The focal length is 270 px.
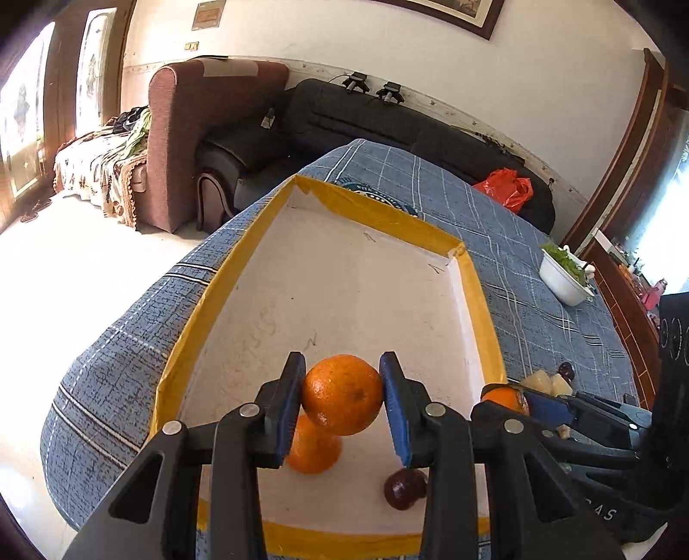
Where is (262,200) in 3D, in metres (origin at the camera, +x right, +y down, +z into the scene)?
(-0.103, -0.114, 0.315)

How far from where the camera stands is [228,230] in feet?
0.842

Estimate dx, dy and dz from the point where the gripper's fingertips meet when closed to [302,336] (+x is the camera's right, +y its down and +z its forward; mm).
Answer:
(-31, 0, 67)

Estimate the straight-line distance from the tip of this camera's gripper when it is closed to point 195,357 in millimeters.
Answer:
92

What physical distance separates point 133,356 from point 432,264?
0.330 metres

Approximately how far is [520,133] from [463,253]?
169.8 cm

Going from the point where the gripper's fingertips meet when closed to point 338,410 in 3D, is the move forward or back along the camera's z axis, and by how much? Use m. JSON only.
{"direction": "back", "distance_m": 0.035}

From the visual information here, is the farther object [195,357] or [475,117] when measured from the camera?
[475,117]

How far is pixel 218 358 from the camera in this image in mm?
159

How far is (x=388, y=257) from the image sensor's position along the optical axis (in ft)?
0.994

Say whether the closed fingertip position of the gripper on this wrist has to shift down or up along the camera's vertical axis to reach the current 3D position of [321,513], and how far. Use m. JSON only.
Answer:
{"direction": "down", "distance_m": 0.097}

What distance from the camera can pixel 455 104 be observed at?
1262mm

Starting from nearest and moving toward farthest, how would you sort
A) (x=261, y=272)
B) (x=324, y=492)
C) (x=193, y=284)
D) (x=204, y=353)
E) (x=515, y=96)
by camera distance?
1. (x=324, y=492)
2. (x=204, y=353)
3. (x=193, y=284)
4. (x=261, y=272)
5. (x=515, y=96)

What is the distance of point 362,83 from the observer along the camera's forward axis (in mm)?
1256

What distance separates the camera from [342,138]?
1.313m

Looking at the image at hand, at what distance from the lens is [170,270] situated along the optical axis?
20.4 centimetres

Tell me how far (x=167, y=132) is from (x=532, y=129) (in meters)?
2.079

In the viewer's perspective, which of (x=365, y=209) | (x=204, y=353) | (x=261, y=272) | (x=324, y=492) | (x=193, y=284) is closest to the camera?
(x=324, y=492)

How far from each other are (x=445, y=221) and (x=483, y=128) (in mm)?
1446

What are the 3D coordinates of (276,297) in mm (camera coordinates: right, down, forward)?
(-55, 6, 211)

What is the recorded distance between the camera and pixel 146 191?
3.411 feet

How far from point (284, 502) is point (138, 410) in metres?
0.105

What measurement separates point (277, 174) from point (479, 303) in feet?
3.827

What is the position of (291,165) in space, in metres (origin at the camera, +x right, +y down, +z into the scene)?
(-0.272, -0.654, 1.262)

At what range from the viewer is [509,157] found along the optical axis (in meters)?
1.276

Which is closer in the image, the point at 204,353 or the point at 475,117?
the point at 204,353

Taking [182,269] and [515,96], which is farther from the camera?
[515,96]
